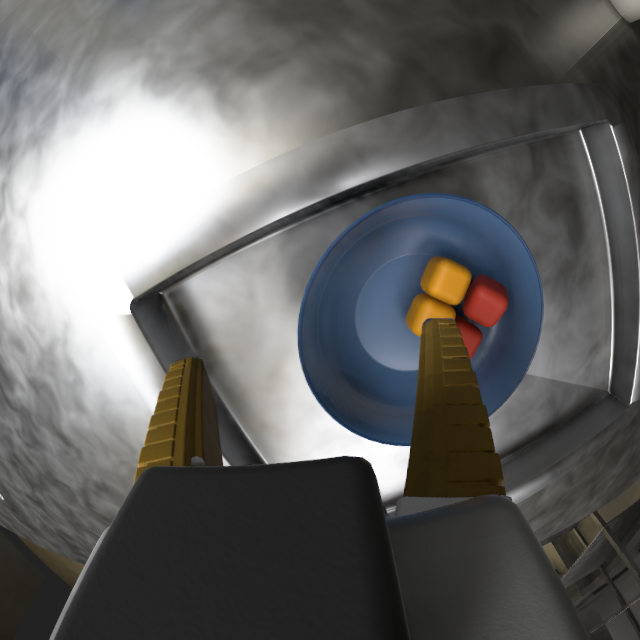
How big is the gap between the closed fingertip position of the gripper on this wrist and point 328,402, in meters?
0.051

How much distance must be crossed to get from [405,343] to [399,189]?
0.121 m

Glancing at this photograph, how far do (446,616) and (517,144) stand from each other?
0.979 feet

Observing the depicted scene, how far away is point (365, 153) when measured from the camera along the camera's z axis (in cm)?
16.4

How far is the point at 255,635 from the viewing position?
0.044 feet

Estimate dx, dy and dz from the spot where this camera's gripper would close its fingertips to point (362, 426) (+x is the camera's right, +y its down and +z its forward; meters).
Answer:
(0.035, 0.056, 0.046)

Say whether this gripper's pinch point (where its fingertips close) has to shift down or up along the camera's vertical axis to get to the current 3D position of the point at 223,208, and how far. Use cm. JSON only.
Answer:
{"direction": "up", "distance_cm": 9.1}

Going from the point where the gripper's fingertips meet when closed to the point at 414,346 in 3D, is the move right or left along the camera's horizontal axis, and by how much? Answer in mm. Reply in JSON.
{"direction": "right", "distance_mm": 81}

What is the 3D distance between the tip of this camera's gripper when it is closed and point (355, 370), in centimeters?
7.9

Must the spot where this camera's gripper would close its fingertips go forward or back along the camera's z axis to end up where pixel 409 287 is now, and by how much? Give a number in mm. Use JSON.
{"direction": "forward", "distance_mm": 58}

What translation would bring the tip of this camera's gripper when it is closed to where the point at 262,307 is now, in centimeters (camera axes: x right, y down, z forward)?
(-4.1, -3.2, 6.8)

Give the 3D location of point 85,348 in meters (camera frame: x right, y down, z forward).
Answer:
(-0.243, 0.030, 0.252)

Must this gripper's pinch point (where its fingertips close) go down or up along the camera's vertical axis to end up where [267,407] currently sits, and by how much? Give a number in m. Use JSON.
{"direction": "down", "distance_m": 0.056}

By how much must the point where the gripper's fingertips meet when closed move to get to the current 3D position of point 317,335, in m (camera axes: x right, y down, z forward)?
(0.002, -0.012, 0.044)

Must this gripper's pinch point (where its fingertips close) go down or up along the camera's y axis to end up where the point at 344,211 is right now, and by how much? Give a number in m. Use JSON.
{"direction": "up", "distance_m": 0.102}

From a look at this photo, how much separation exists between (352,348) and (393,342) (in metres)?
0.034

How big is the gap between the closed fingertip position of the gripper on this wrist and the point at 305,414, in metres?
0.117

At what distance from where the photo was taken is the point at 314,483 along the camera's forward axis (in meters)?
0.029

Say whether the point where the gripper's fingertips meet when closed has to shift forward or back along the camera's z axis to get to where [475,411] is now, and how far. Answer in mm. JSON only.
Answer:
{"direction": "back", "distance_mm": 89}

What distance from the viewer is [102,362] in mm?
256
